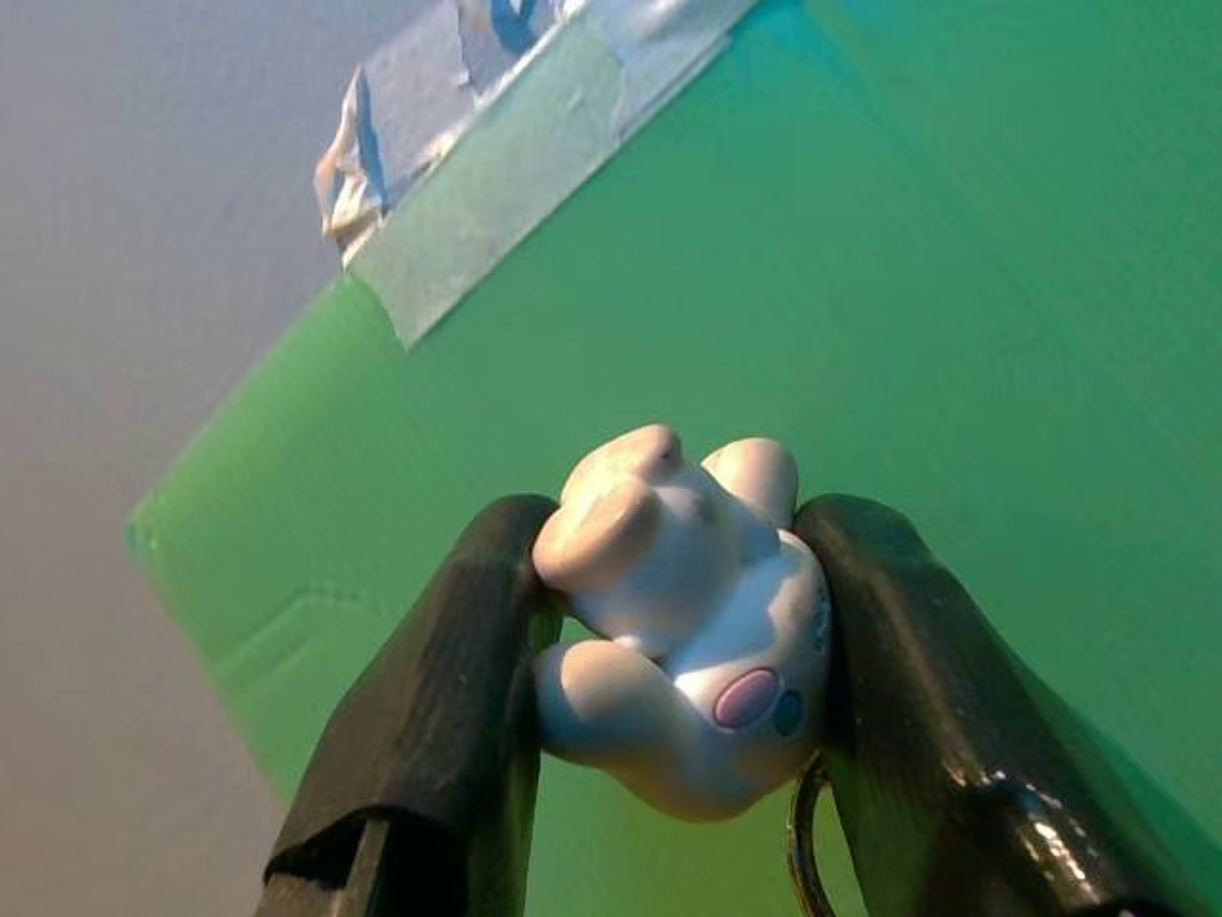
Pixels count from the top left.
Query: Tell me how wide the white figurine is. Report lengths in centimeters. Number only.
Result: 2.5
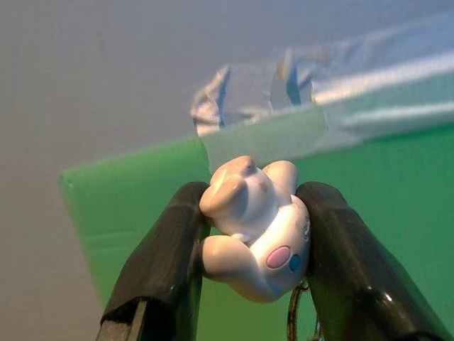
Query: Tell me how wide the white figurine keychain is. Report lengths in centimeters. Number only.
Result: 2.4
